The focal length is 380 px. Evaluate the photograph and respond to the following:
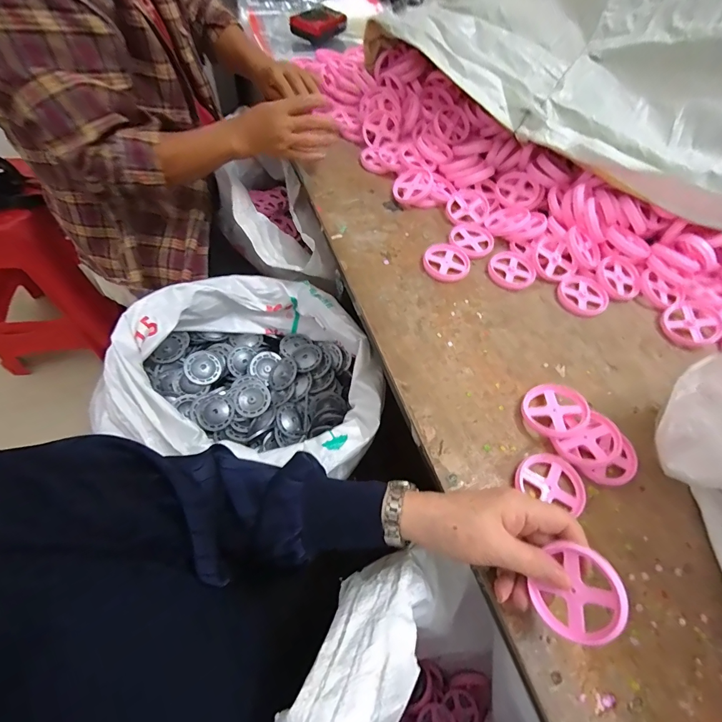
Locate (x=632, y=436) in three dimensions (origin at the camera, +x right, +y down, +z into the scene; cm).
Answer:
(29.7, 8.3, 41.6)

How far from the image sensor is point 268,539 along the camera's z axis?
1.064ft

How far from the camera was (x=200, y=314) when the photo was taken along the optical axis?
0.637m

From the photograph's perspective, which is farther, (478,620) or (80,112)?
(478,620)

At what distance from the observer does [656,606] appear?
12.93 inches

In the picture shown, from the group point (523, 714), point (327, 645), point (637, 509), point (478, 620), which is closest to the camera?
point (327, 645)

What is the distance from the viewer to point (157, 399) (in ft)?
1.574

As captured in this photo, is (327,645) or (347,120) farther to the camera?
(347,120)

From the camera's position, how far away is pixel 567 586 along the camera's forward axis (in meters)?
0.283

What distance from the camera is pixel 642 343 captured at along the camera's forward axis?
49.6cm

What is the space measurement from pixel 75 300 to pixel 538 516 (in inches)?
47.57

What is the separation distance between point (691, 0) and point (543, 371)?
53.2 centimetres

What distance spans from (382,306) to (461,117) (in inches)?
16.57

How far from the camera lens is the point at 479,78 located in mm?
548

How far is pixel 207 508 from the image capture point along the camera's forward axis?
1.061 feet

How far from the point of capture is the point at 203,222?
2.359 ft

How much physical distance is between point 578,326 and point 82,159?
69.5 cm

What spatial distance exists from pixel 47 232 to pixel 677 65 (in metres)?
1.201

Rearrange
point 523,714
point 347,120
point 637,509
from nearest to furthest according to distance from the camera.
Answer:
point 637,509 < point 523,714 < point 347,120

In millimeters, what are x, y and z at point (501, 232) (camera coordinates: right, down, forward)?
(209, -191, 566)

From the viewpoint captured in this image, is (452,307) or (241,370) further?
(241,370)

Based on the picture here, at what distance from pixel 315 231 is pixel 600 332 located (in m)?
0.492

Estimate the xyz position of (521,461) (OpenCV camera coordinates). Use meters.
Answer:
(0.162, 0.102, 0.386)
